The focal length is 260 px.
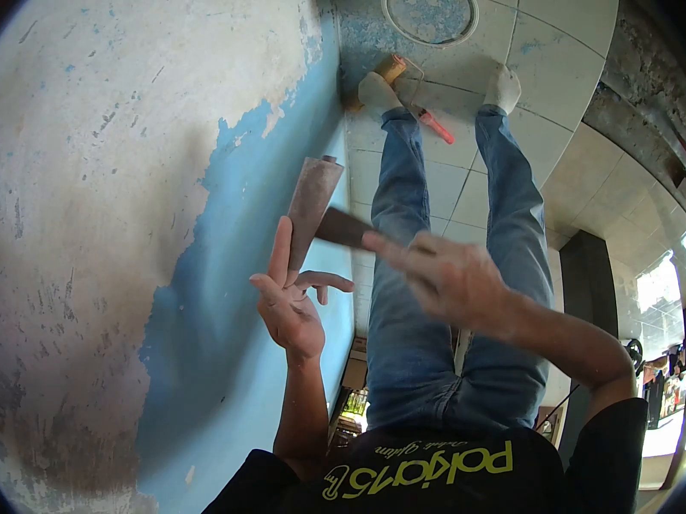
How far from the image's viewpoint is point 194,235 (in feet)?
1.015

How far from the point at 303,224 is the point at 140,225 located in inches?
6.92

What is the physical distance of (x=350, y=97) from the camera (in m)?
0.714

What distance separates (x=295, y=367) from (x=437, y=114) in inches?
31.17

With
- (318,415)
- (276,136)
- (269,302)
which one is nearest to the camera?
(269,302)

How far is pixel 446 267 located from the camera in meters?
0.212

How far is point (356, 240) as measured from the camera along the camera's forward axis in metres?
0.258

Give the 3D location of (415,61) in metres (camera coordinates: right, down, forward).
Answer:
(0.207, -0.548, 0.567)

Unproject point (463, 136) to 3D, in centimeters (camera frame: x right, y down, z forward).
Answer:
(39.4, -39.5, 73.1)

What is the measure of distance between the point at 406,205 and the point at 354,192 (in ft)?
2.058

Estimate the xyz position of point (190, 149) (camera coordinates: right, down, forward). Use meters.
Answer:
(-0.180, -0.129, 0.258)

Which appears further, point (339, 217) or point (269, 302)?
point (339, 217)

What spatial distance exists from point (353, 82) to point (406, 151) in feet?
0.986

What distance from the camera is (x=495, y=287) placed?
8.44 inches

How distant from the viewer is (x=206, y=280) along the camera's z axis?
1.178 feet

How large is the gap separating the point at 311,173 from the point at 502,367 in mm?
394

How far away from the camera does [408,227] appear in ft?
1.664

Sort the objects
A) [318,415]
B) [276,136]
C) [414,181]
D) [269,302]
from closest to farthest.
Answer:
1. [269,302]
2. [318,415]
3. [276,136]
4. [414,181]

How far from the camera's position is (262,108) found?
0.368 metres

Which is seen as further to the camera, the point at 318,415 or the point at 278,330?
the point at 318,415

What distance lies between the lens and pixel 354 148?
923mm

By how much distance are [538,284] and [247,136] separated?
0.536 meters

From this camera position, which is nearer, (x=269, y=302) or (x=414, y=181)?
(x=269, y=302)
